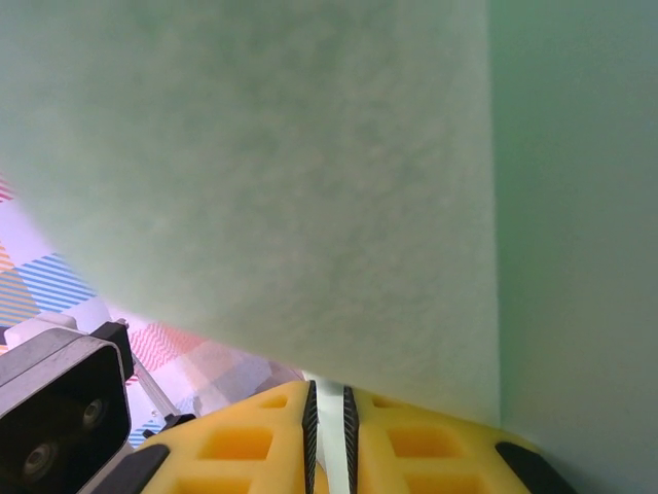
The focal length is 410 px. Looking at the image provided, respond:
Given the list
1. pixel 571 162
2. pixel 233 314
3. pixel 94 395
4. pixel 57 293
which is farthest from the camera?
pixel 57 293

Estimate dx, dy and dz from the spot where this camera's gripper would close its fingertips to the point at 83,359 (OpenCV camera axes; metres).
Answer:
(-0.072, -0.002, 0.025)

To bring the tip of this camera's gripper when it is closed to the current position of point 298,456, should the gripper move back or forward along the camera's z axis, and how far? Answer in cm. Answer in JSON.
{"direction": "back", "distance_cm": 3.1}

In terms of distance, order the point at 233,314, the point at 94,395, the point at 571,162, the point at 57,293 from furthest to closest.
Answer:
the point at 57,293
the point at 94,395
the point at 233,314
the point at 571,162

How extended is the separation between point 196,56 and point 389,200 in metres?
0.027

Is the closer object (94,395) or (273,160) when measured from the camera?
(273,160)

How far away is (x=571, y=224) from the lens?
0.137ft

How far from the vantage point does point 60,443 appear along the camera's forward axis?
114 millimetres

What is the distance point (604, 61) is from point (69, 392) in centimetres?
13.9

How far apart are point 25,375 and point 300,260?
101 mm

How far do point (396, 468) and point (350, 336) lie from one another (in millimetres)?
19

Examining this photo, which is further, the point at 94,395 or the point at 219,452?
the point at 94,395

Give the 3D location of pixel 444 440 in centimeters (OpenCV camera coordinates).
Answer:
(2.0, 3.3, 6.8)

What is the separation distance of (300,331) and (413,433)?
0.028 metres

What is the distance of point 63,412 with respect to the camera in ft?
0.372

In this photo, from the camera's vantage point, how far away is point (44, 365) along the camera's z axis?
0.113m

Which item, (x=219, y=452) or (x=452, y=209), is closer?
(x=452, y=209)

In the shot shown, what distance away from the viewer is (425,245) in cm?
5.3

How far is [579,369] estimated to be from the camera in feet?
0.160

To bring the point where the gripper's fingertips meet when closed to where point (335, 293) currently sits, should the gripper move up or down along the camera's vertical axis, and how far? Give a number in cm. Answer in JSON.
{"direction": "up", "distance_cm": 2.9}

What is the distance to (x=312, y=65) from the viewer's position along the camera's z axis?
43mm

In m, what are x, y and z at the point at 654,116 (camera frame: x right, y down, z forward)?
(0.027, -0.011, 0.033)

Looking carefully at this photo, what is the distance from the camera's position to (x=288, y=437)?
0.212 feet

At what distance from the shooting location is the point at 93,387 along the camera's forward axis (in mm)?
123

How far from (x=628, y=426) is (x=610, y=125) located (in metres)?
0.036

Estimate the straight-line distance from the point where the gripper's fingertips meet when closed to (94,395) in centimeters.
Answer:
7.9

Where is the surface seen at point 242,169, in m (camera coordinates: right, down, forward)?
(-0.010, -0.010, 0.049)
